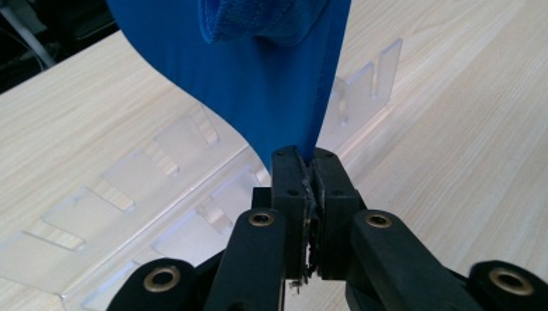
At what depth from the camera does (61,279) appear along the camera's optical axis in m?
0.207

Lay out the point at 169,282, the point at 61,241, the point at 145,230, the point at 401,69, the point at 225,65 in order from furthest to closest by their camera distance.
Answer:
the point at 401,69
the point at 145,230
the point at 61,241
the point at 225,65
the point at 169,282

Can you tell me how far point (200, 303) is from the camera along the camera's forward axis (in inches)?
2.38

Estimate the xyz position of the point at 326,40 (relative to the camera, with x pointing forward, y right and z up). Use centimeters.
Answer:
(8.7, 1.5, 3.3)

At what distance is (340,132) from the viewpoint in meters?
0.239

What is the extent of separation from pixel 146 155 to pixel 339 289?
14.9 cm

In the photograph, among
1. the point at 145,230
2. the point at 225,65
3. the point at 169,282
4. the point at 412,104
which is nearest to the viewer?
the point at 169,282

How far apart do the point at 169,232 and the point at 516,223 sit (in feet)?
0.717

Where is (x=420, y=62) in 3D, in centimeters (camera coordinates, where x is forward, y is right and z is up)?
(30.6, 14.8, 9.4)

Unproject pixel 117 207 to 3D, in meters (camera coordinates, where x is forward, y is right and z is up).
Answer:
(0.205, -0.105, -0.035)

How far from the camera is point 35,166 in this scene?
29.3 cm

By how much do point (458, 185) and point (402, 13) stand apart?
0.240 metres

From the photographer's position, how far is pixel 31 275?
18.9 centimetres

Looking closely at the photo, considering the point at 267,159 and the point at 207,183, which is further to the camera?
the point at 207,183

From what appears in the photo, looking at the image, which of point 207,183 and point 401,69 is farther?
point 401,69

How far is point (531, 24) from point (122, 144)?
0.437 metres

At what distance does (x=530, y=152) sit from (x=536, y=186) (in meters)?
0.030

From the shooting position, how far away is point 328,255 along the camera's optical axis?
0.268ft

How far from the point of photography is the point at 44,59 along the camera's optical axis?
1.369m

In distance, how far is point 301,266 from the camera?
0.270ft

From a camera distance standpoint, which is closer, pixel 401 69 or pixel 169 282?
pixel 169 282

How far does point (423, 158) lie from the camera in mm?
238

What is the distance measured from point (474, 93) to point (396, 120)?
7.7 centimetres
